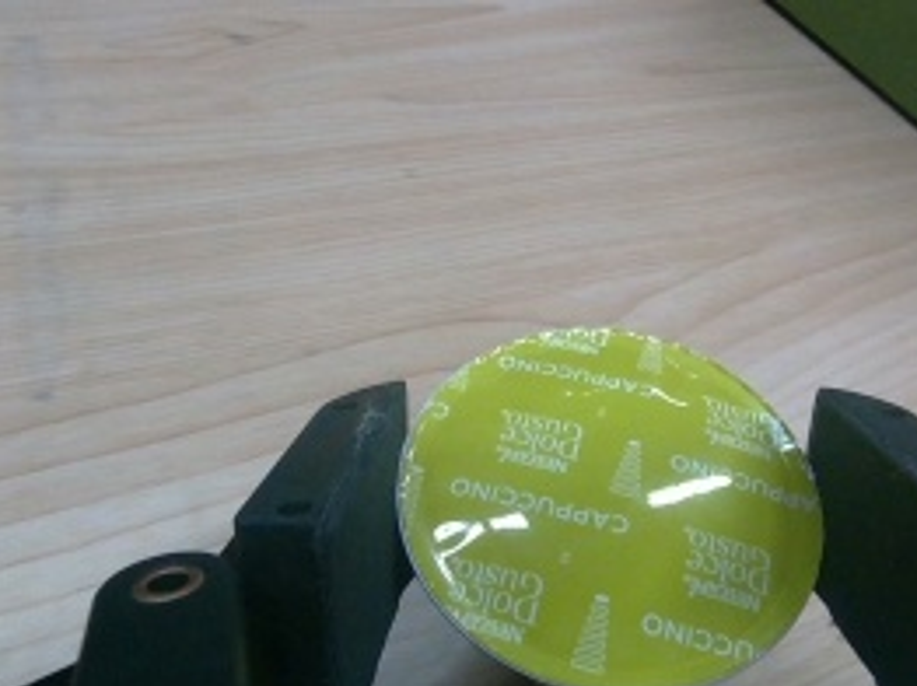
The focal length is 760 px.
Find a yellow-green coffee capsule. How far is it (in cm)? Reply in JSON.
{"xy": [526, 498], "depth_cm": 8.7}
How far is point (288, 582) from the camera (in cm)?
7.0
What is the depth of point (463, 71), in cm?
24.9
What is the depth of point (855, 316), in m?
0.20
